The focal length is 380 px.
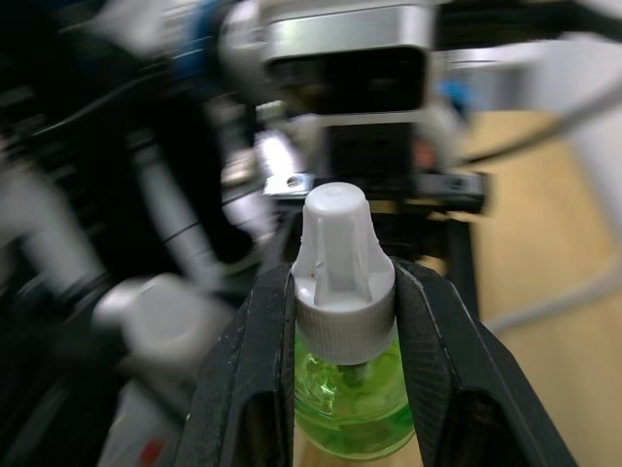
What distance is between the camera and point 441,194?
5.38 inches

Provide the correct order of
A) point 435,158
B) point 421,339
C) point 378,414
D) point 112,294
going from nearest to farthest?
point 421,339
point 378,414
point 435,158
point 112,294

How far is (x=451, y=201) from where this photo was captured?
13.7cm

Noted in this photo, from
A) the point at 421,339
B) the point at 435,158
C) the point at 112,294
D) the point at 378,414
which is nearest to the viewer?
the point at 421,339

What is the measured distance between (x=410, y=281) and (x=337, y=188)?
2.6 cm

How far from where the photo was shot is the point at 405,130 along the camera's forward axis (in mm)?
131

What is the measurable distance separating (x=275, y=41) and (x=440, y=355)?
3.59 inches

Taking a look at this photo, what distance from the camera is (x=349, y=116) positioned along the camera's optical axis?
13.2cm

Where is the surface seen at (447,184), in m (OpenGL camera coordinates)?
(0.050, 0.018, -0.138)

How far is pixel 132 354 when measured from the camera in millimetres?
340

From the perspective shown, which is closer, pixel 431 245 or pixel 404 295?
pixel 404 295

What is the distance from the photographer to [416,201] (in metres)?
0.14

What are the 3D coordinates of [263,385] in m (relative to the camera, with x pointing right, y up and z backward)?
(-0.007, -0.023, -0.059)

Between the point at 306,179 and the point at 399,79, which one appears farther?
the point at 306,179

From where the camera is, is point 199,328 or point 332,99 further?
point 199,328

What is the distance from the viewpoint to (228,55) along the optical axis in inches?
9.12

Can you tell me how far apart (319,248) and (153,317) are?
32.2 cm

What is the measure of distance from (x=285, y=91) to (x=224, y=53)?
13.5 cm

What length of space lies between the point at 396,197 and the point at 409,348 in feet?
0.23

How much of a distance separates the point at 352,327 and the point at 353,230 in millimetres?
22

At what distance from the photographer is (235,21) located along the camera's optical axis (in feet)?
0.72

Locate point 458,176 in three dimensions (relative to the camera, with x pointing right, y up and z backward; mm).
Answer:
(54, 21, -140)

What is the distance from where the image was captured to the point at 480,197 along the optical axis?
13.4 centimetres
